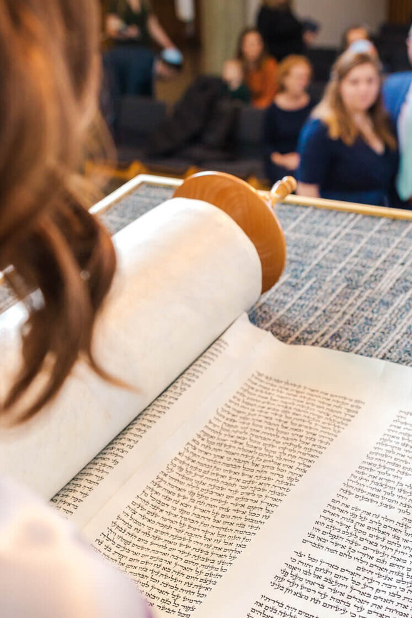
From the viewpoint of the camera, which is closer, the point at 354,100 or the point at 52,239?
the point at 52,239

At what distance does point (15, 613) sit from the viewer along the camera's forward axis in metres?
0.27

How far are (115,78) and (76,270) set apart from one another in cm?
530

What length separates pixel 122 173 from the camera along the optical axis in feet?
15.7

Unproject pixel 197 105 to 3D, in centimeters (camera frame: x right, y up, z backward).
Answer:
(-4, 104, -469)

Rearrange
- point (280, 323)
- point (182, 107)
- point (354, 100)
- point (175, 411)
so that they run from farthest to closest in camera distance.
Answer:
point (182, 107), point (354, 100), point (280, 323), point (175, 411)

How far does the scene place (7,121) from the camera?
28 cm

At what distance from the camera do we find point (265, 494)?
782 mm

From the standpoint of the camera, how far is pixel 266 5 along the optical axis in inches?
234

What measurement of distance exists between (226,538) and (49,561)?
46 centimetres

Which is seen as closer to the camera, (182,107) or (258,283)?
(258,283)

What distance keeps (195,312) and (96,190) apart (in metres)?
0.51

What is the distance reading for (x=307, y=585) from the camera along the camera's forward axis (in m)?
0.67

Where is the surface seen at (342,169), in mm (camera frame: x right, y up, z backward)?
(403, 412, -2676)

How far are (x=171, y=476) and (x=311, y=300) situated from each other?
41 cm

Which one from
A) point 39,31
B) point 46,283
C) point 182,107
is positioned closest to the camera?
point 39,31

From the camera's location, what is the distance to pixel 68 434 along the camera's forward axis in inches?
30.2

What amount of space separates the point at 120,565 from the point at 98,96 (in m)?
0.44

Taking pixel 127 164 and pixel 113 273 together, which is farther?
pixel 127 164

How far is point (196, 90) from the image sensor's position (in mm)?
4731

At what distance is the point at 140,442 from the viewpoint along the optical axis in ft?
2.78

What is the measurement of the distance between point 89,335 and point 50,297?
2cm

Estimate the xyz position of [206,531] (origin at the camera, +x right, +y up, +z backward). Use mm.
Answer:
(0, -186, -741)
